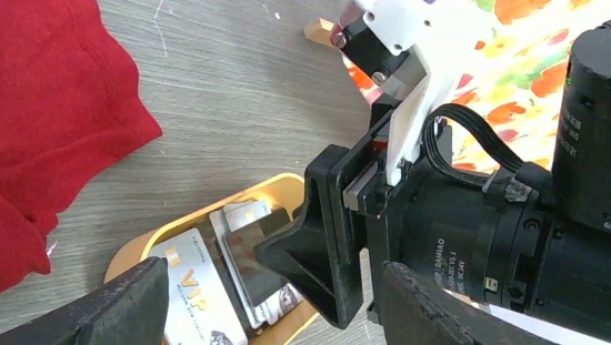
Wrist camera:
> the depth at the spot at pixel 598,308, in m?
The depth is 0.174m.
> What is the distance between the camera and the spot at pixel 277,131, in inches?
I'd say 17.4in.
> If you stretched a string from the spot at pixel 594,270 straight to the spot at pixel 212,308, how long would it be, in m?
I'd say 0.209m.
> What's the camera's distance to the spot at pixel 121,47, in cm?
I'd estimate 31.0cm.
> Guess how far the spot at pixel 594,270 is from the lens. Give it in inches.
That's 6.8in.
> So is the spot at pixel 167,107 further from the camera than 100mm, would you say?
yes
